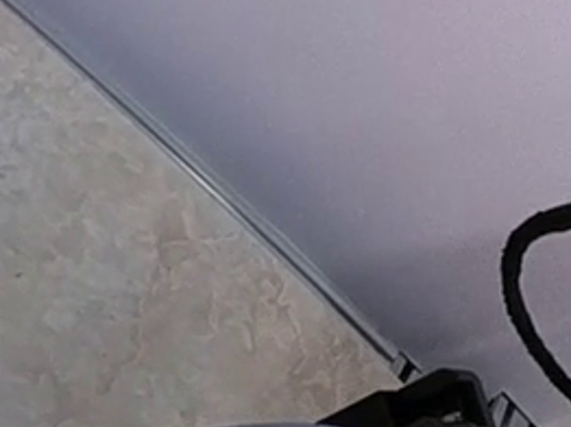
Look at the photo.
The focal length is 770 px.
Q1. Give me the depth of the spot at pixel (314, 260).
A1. Depth: 68.6 cm.

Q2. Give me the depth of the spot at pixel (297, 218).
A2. Depth: 67.7 cm.

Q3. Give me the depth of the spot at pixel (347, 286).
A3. Depth: 68.4 cm.

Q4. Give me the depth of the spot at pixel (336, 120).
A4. Depth: 62.2 cm.

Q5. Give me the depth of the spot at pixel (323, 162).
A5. Depth: 64.4 cm.

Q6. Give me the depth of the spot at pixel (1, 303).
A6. Depth: 43.4 cm.

